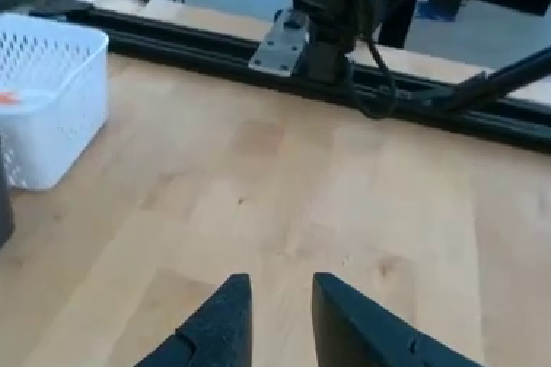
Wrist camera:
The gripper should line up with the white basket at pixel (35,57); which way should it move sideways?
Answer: Left
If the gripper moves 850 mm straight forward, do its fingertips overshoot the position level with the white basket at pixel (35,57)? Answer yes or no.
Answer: Yes
